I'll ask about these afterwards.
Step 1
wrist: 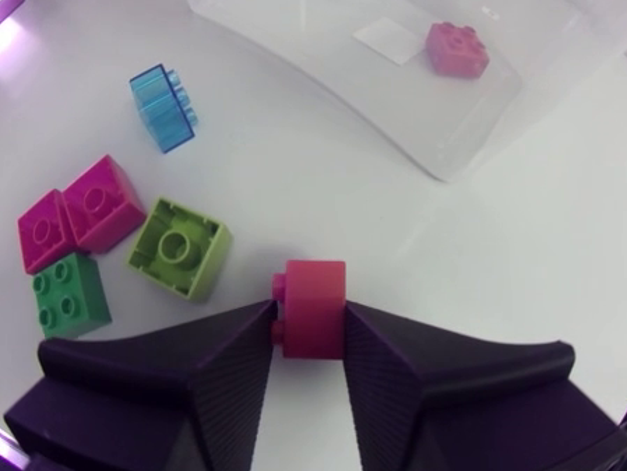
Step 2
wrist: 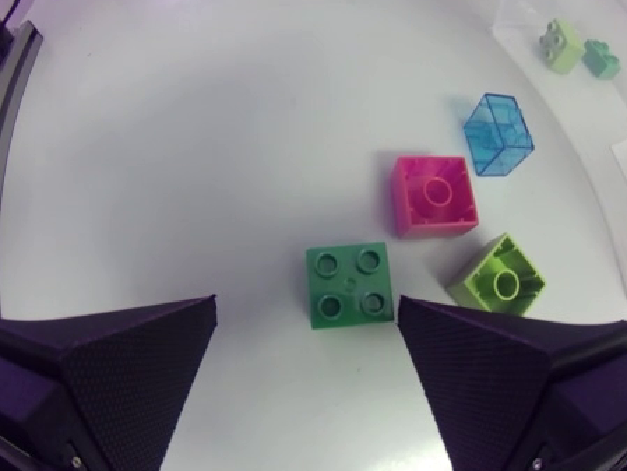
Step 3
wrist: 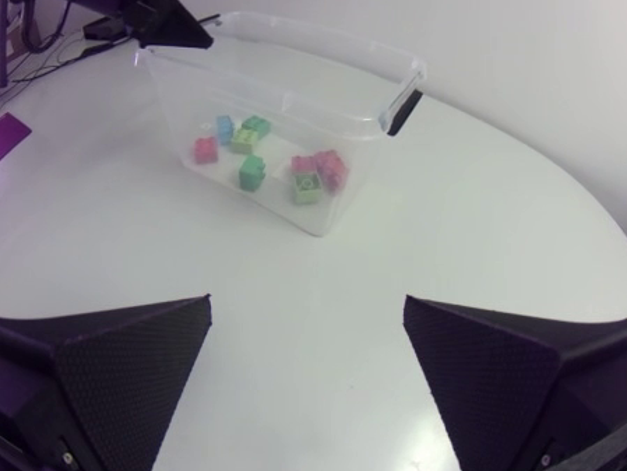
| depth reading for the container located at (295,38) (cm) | 35 |
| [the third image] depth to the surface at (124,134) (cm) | 44 |
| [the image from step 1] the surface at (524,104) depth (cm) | 17 |
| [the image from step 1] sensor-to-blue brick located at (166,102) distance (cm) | 12 |
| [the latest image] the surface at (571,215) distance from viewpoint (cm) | 45 |
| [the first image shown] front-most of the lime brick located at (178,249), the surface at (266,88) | lime brick located at (178,249) |
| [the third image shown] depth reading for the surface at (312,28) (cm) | 33 |
